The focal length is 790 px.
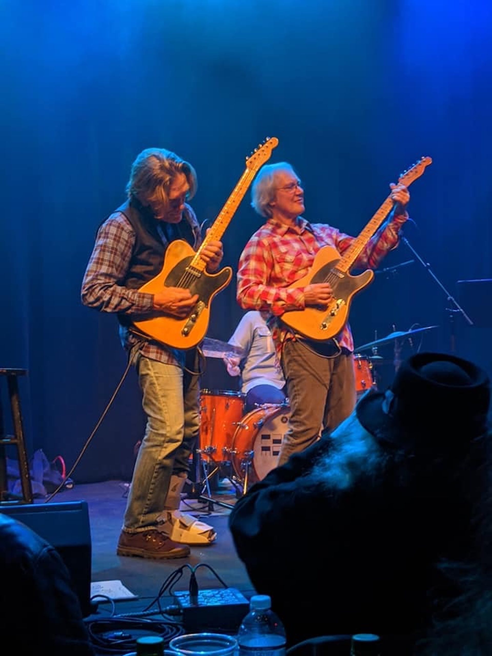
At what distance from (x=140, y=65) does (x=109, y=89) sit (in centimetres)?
29

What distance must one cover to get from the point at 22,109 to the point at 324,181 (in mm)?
2148

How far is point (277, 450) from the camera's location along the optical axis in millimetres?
4766

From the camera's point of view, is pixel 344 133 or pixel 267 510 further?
pixel 344 133

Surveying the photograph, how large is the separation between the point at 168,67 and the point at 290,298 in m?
2.54

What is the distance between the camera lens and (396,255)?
580 cm

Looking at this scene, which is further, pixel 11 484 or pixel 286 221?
pixel 11 484

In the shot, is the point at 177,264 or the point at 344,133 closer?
the point at 177,264

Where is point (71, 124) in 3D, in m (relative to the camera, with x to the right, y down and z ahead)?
(-1.16, -1.36, 5.29)

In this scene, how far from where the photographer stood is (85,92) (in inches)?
209

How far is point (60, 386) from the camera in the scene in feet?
17.5

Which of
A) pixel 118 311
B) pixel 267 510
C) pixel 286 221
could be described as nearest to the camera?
pixel 267 510

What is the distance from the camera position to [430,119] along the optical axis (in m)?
5.82

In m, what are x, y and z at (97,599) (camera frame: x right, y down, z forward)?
(-0.49, 0.89, 2.61)

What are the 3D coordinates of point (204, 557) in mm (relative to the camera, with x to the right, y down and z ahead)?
(-175, 960, 3316)

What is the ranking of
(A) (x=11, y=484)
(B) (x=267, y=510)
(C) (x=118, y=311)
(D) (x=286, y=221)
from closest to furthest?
(B) (x=267, y=510) → (C) (x=118, y=311) → (D) (x=286, y=221) → (A) (x=11, y=484)

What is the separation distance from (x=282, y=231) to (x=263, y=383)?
1497 mm

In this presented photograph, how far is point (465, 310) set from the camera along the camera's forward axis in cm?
489

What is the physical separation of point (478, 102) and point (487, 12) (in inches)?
25.3

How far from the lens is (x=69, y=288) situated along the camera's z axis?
5.39 meters

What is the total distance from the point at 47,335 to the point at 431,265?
2.82 meters

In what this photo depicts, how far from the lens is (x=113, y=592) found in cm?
272

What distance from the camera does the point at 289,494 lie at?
128cm
